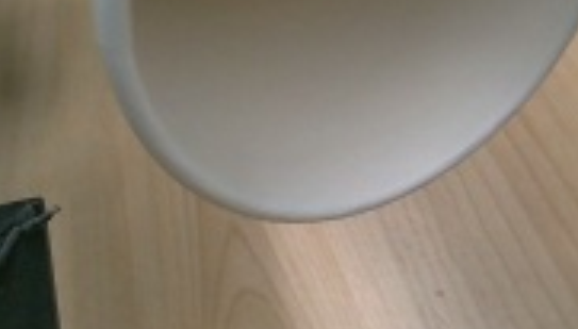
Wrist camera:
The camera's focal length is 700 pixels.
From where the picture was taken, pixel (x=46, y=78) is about 0.336 metres away.
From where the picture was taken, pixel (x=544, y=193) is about 0.268 metres away.
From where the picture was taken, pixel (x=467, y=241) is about 0.255 metres away.
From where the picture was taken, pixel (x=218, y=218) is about 0.270 metres away.
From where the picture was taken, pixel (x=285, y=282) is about 0.247 metres away.
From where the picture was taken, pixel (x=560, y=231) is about 0.255 metres away.
